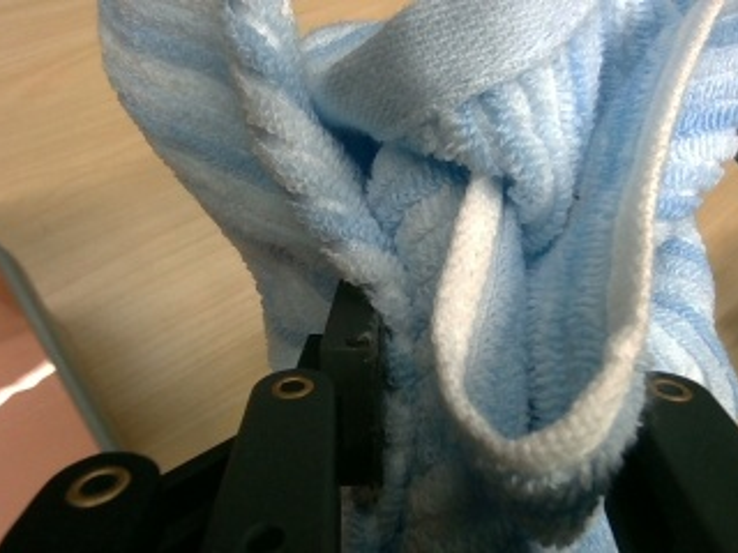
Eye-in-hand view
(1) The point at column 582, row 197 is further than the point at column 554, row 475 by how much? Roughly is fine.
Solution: 21 millimeters
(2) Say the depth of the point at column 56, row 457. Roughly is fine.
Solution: 261 millimeters
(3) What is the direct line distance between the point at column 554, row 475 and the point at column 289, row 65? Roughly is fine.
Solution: 77 millimeters
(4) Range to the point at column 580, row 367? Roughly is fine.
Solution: 71 millimeters
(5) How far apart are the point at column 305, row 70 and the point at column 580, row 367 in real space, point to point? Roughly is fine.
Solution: 69 millimeters
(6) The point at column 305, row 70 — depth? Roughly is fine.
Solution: 92 millimeters
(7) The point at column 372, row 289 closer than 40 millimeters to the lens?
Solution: No
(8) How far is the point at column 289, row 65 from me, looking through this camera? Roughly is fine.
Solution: 88 millimeters
